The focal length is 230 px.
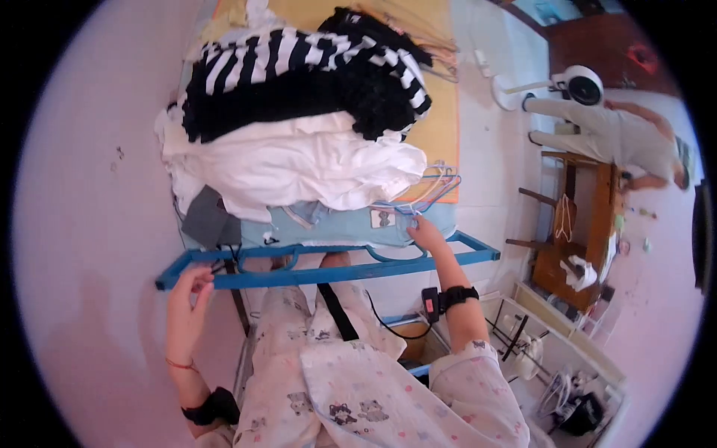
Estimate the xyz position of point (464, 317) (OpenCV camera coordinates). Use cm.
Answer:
(18.3, 14.2, 35.9)

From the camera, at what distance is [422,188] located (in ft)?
2.735

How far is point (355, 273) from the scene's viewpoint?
62.4 centimetres

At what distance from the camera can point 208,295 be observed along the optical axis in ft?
0.878

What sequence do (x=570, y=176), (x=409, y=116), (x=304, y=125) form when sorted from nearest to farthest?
(x=304, y=125)
(x=409, y=116)
(x=570, y=176)

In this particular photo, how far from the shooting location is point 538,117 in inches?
56.00

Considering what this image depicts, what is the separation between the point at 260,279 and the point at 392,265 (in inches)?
14.73

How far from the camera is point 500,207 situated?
166.0 centimetres

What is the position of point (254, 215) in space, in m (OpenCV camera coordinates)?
(-0.338, -0.072, 0.678)

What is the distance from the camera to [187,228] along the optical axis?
66.2 cm

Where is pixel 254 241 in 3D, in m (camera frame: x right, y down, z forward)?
(-0.361, 0.012, 0.721)

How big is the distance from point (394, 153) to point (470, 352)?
1.992ft

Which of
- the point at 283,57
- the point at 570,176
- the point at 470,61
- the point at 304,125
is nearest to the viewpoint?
the point at 283,57

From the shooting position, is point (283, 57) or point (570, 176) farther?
point (570, 176)

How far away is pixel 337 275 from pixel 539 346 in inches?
62.31

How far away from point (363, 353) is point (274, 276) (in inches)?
13.44

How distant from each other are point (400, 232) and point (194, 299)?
0.684 m

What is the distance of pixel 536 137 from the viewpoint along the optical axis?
1.487 meters

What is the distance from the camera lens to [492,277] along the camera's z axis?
73.89 inches

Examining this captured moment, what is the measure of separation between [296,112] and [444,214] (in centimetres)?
63.5

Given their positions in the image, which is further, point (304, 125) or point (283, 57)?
point (304, 125)

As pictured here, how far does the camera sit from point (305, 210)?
0.716 m

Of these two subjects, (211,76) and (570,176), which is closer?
(211,76)
